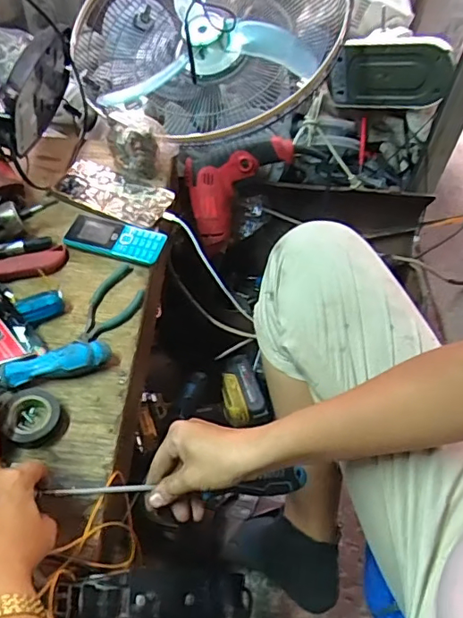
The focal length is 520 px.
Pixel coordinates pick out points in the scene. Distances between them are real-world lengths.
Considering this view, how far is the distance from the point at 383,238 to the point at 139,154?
48.4 cm

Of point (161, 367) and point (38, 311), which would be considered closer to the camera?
point (38, 311)

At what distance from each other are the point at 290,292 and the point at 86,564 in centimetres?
31.7

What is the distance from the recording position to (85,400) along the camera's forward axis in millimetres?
548

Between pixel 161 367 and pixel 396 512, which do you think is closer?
pixel 396 512

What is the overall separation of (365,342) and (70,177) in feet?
1.569

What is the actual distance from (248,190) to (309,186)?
10.5 centimetres

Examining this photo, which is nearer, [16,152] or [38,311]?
[38,311]

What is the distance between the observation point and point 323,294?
52.4 cm

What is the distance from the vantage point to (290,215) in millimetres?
931

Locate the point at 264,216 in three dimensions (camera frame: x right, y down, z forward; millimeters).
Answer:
(59, -165, 938)

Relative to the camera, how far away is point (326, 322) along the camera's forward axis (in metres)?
0.521

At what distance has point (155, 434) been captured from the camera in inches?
31.77

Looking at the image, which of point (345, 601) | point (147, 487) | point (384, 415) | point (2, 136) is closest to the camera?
point (384, 415)

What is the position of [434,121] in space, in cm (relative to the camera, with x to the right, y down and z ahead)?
(32.8, -30.3, 84.8)

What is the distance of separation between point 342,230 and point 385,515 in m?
0.292

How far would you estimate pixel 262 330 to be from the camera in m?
0.591

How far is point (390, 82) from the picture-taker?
85.5cm

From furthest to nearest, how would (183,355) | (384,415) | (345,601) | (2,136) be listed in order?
(183,355)
(345,601)
(2,136)
(384,415)

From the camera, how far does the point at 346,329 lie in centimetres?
51.8

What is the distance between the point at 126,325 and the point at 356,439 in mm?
292

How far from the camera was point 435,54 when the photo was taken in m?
0.804

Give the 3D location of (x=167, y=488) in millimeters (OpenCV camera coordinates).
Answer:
(-60, 167, 482)
